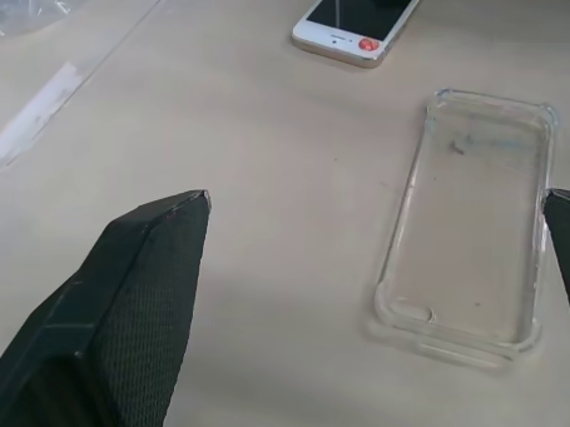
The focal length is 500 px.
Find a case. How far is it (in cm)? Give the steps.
Position in the image: (470, 224)
Edges: (398, 216), (543, 241)
Size in the image = sqrt((543 - 398)**2 + (241 - 216)**2) = 147 px
Real size ~ 6.0 cm
Distance from the camera = focal length * real size / size in the image = 500 * 6.0 / 147 = 20.4 cm
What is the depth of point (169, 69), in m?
0.275
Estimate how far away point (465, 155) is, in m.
0.229
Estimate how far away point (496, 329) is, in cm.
18.0
